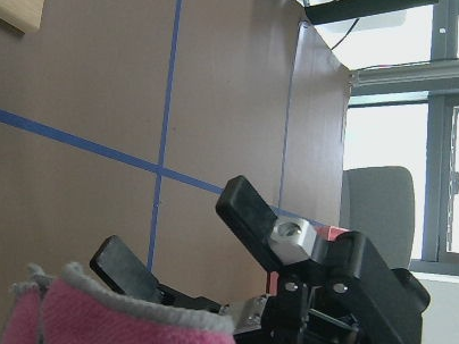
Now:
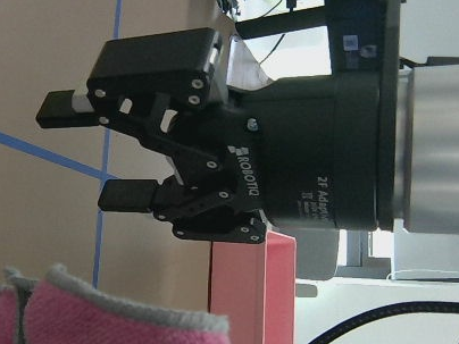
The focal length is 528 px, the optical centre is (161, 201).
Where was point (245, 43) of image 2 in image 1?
[316, 29]
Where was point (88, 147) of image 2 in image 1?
[144, 141]
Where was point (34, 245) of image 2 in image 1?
[88, 239]
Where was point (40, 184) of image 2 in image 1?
[95, 179]
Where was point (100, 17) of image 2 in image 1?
[160, 10]
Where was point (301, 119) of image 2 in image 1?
moved
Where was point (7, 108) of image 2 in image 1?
[63, 105]
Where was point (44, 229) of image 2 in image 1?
[98, 223]
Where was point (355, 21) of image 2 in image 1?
moved
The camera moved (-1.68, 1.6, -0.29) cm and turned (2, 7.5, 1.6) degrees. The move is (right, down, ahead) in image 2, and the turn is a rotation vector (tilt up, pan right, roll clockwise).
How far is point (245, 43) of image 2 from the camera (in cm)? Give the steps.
Same point in image 1: (316, 29)
Lens distortion: small
Corrected for the turn = (316, 29) rotated by (-2, -7.5, -1.6) degrees = (238, 51)
Parallax in y = 51 - 43 = 8 px, too small to triangulate
Estimated depth ≈ 114.0 cm
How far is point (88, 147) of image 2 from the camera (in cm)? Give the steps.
Same point in image 1: (144, 141)
Lens distortion: small
Corrected for the turn = (144, 141) rotated by (-2, -7.5, -1.6) degrees = (73, 160)
Parallax in x = 73 - 88 = -15 px
Pixels from centre = 73 - 161 = -88 px
Depth = (focal length · move right - pixels from centre · move ahead) / parallax = (528 · (-1.68) - (-88) · (-0.29)) / (-15) = (-887.04 - 25.52) / (-15) = -912.56 / (-15) = 60.8 cm
